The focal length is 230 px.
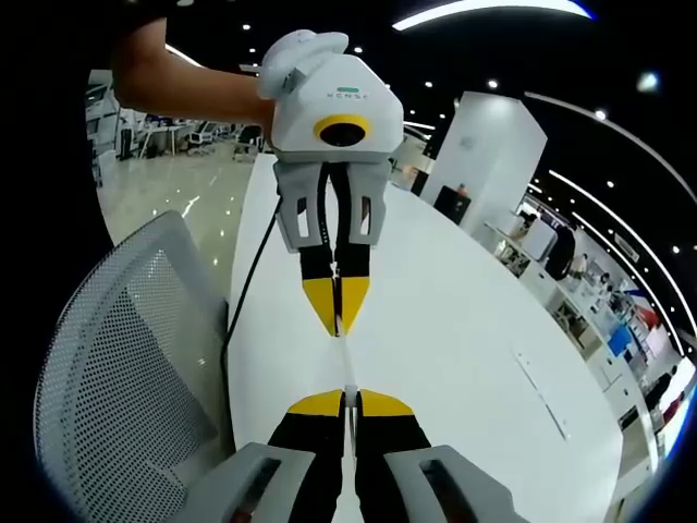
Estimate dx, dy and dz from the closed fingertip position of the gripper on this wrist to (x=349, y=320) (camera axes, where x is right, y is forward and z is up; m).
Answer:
(-0.012, 0.048, 0.023)

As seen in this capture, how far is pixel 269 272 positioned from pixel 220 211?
2.476 meters

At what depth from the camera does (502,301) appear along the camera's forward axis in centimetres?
66.4

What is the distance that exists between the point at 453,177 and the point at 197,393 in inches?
119.15

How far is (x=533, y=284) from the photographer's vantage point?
174.1 centimetres

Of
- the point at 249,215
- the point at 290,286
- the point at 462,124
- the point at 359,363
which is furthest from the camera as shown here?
the point at 462,124

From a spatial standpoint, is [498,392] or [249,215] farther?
[249,215]

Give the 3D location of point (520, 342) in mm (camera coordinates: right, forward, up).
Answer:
(472, 494, -177)

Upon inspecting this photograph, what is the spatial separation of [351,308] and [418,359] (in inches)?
9.18

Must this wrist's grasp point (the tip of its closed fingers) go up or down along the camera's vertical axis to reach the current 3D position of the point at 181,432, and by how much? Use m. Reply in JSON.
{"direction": "down", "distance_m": 0.088}

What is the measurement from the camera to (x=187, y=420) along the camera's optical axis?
155mm

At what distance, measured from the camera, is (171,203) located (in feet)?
6.999

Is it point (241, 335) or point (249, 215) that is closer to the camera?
point (241, 335)

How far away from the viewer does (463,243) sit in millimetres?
1039

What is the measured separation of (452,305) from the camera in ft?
1.711

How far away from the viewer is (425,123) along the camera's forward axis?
14.784ft

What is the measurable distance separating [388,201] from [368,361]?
0.991 m

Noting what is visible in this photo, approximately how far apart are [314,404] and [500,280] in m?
0.991

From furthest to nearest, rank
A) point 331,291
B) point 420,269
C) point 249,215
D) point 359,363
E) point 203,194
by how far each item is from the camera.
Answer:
point 203,194, point 420,269, point 249,215, point 359,363, point 331,291

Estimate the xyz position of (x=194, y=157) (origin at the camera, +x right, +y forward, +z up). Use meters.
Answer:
(-3.447, 3.762, 2.699)

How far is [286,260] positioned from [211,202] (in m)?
2.750

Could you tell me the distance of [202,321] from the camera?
254mm

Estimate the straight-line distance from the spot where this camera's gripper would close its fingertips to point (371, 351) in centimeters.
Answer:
21.4

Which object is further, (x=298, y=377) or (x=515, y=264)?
(x=515, y=264)

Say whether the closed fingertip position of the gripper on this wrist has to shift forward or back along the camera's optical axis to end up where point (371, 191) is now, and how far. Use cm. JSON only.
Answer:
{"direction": "forward", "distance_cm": 3.1}

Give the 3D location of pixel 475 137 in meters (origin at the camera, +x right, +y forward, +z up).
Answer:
(1.492, 2.063, 1.669)

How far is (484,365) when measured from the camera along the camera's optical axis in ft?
1.252
